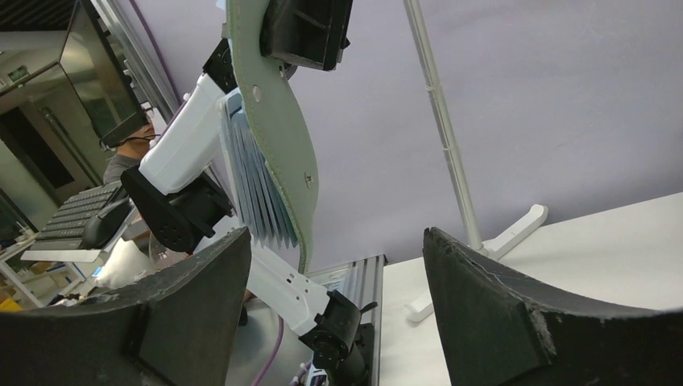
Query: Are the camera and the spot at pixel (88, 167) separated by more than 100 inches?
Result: yes
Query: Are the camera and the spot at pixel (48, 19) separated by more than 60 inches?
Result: yes
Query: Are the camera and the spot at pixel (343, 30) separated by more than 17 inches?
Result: no
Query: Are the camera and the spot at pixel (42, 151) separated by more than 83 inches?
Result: yes
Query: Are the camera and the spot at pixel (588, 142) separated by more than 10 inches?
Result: yes
